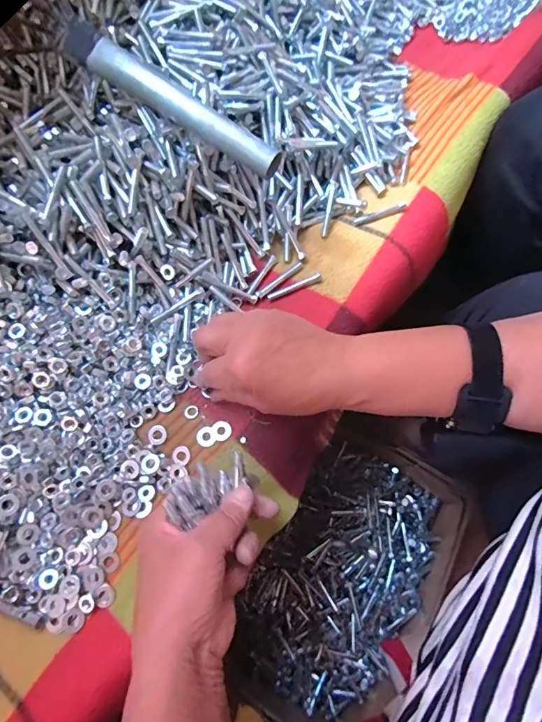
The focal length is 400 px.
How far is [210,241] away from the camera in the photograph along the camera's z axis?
0.398 meters

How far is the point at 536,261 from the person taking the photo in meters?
0.543

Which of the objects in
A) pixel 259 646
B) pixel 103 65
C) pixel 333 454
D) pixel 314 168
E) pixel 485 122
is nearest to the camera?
pixel 103 65

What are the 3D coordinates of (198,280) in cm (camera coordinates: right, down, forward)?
(-6.9, -7.7, 38.8)

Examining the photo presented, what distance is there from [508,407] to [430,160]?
1.028ft

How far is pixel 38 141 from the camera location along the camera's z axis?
0.391 metres

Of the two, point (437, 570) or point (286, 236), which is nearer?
point (286, 236)

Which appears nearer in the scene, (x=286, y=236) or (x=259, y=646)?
(x=286, y=236)

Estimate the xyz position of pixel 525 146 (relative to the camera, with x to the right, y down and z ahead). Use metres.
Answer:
(0.282, -0.237, 0.448)

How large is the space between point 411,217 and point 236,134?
20.9 cm

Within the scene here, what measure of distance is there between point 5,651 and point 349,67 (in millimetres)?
668

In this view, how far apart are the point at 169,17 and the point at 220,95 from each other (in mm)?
110

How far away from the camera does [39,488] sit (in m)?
0.335

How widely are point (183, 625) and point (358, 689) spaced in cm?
48.5

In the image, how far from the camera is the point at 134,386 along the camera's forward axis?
0.368m

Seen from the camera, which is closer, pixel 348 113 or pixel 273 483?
pixel 273 483

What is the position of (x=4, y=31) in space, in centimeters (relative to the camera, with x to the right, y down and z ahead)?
(-26.8, -33.2, 41.4)

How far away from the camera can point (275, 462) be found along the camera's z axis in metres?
0.357

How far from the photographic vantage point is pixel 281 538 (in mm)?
610

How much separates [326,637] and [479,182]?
0.641 metres

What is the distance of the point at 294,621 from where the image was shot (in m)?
0.595

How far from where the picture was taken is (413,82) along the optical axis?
0.527 meters

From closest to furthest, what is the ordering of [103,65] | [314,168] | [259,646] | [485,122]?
[103,65] < [314,168] < [485,122] < [259,646]
